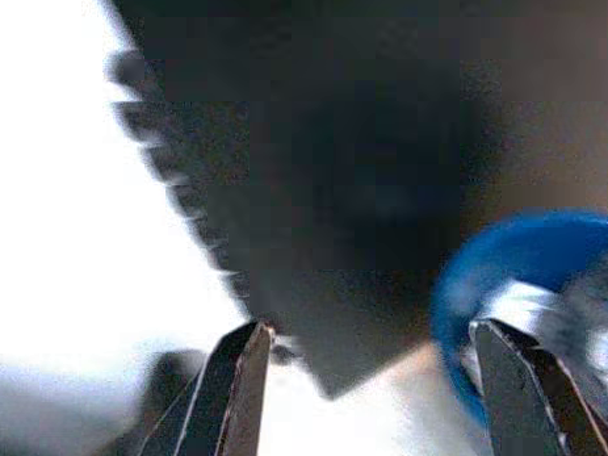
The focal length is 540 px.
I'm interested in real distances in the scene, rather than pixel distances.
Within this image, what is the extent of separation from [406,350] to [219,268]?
32.0cm

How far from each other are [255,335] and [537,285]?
2.141ft

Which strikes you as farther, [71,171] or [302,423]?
[302,423]

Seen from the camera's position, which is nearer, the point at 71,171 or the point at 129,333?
the point at 71,171

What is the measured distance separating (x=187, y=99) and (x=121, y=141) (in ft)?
0.547

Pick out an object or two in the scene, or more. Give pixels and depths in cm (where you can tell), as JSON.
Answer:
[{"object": "big black door", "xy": [465, 105]}, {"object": "blue bin", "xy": [478, 295], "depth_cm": 64.3}]

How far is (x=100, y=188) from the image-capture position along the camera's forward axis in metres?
0.502

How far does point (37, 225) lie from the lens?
49.7 centimetres

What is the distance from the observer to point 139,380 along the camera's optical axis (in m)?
0.741

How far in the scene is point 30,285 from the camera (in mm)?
540

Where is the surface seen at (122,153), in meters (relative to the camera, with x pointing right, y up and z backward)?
(-0.159, 0.066, -0.488)

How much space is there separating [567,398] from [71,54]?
42.6cm

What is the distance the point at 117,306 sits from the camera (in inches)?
24.37

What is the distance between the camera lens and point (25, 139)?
43.9cm

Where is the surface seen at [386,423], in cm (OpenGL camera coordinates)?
(12.1, -28.4, -75.9)

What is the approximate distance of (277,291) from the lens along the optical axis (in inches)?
20.59

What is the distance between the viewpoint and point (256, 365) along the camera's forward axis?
101 millimetres

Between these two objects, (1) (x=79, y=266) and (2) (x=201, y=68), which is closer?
(2) (x=201, y=68)
